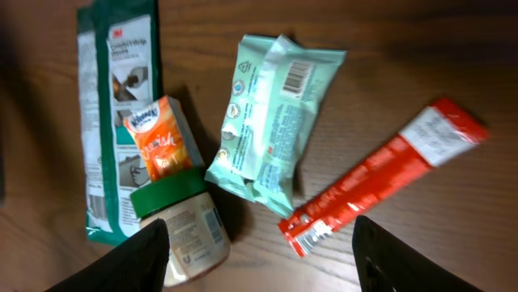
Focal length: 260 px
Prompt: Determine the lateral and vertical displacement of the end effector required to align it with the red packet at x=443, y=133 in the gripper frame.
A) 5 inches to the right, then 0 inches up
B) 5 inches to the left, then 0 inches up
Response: A)

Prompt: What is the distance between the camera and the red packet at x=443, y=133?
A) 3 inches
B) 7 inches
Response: B)

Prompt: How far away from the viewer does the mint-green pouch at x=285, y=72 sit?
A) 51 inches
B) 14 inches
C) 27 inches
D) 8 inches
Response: D)

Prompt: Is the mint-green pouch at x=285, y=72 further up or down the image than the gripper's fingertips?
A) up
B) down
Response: A)

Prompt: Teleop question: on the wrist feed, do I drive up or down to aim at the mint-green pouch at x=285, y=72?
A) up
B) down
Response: A)

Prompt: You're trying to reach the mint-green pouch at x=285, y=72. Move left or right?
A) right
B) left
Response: A)

